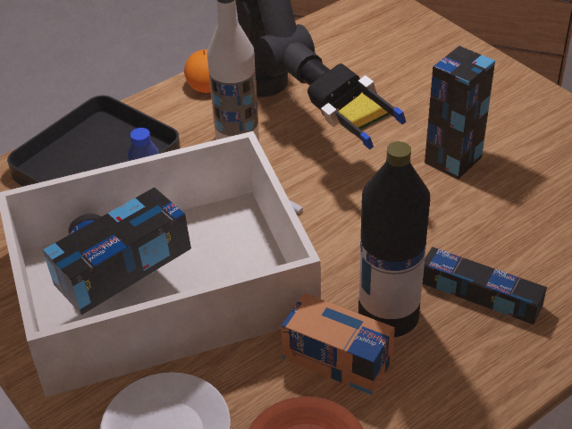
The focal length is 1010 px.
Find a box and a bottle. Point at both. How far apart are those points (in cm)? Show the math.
Box: pixel (458, 111), depth ≈ 157.4 cm
Bottle: pixel (393, 242), depth ≈ 129.5 cm
Difference in the image plane ≈ 23.7 cm
Depth difference = 157.4 - 129.5 = 27.9 cm
Distance = √(difference in the image plane² + depth difference²) = √(23.7² + 27.9²) = 36.6 cm
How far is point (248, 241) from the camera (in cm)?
156.9
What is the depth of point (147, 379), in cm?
136.1
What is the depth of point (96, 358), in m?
1.352
